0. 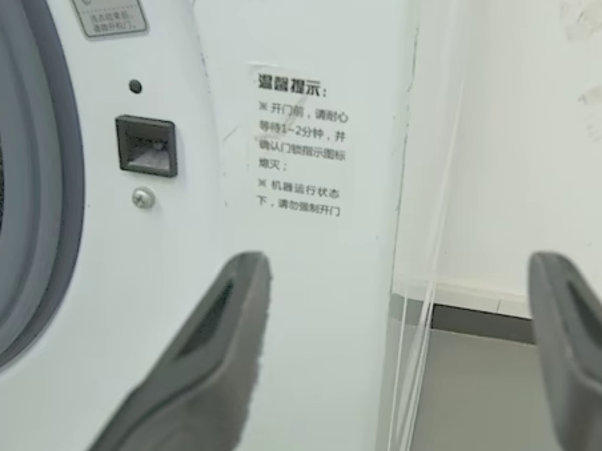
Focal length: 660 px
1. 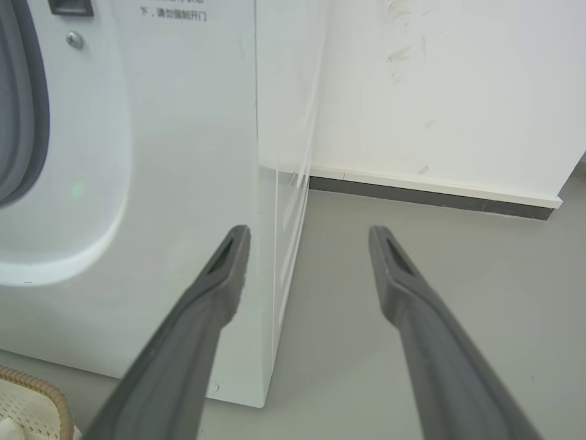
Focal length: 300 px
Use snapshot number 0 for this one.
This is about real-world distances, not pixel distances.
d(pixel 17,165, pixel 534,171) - 0.68 m.
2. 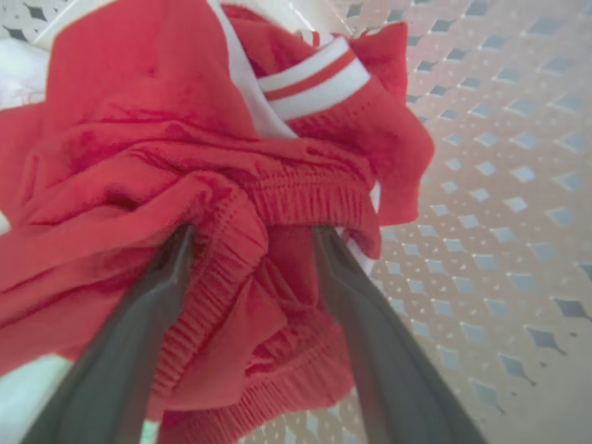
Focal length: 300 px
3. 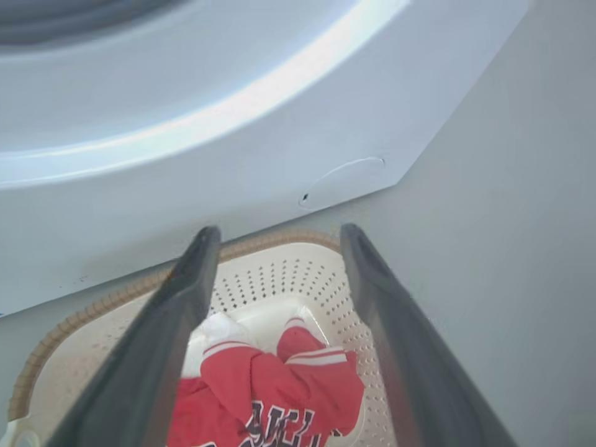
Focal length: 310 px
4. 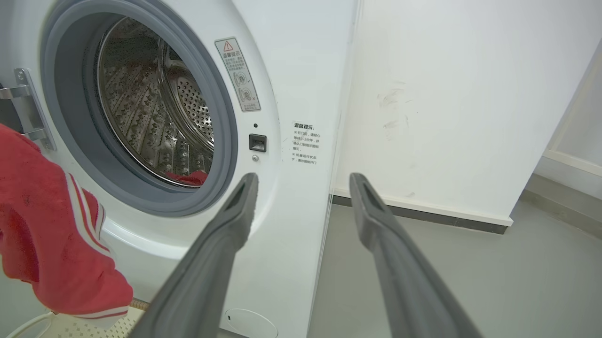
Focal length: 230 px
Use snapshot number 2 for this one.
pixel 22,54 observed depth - 0.11 m.
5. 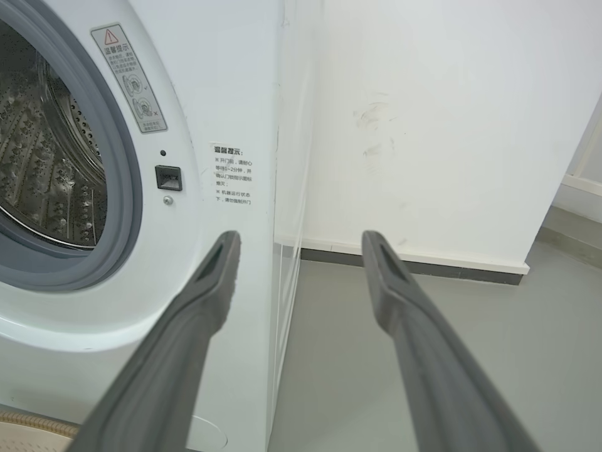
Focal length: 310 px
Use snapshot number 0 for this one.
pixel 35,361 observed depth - 0.34 m.
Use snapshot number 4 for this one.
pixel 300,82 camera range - 0.24 m.
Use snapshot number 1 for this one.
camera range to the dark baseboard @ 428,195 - 0.83 m.
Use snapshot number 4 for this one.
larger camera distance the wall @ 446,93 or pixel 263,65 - The wall @ 446,93.
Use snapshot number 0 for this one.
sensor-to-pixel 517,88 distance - 0.78 m.
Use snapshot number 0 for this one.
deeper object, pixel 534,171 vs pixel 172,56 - Pixel 534,171.
